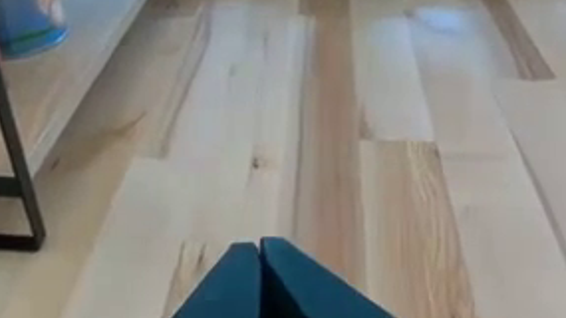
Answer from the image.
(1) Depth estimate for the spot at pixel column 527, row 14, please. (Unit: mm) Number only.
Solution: 541
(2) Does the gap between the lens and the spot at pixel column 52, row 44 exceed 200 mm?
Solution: Yes.
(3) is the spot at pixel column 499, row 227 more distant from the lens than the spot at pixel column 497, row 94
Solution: No.
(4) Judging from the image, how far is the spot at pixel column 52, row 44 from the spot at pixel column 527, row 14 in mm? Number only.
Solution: 371
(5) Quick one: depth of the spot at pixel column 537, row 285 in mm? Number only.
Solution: 297
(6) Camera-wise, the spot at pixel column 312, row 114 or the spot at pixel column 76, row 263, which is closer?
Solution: spot at pixel column 76, row 263
